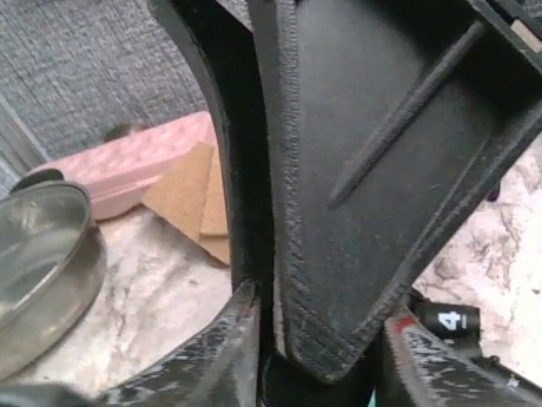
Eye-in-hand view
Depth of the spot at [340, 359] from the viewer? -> about 11 centimetres
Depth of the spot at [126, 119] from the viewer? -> about 83 centimetres
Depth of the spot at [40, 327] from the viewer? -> about 53 centimetres
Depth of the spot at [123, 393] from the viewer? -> about 8 centimetres
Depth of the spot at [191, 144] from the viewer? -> about 67 centimetres
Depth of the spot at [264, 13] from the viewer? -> about 11 centimetres
